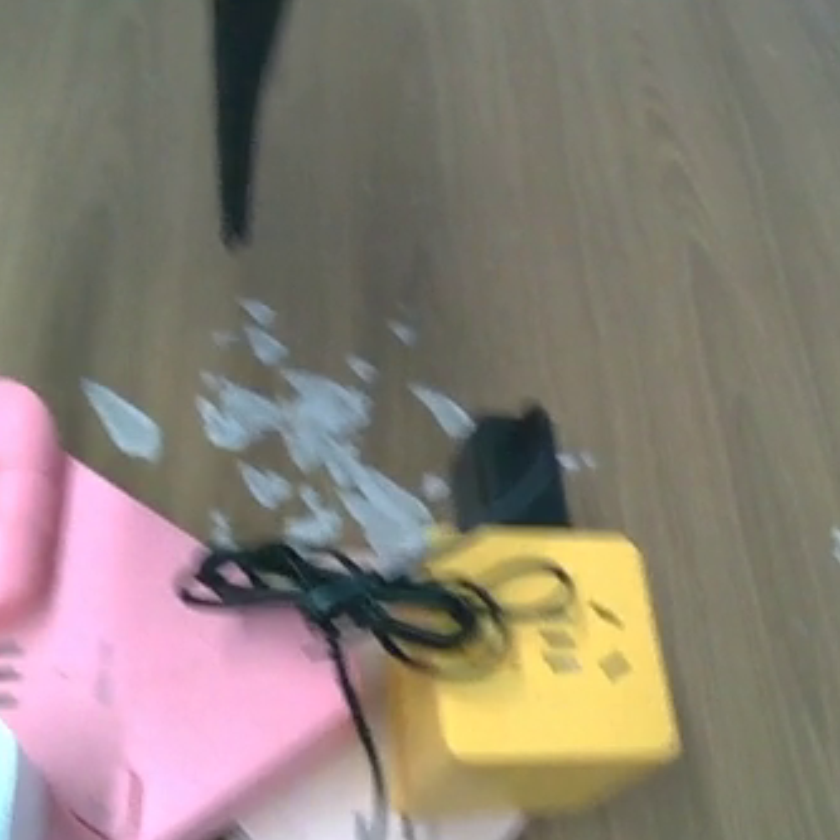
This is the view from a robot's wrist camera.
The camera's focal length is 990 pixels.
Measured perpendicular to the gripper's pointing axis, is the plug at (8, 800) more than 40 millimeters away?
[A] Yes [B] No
A
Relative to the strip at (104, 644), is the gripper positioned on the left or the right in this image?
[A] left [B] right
B
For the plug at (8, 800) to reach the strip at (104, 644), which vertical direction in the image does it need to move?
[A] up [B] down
A
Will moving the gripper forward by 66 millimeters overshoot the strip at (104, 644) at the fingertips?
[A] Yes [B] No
B
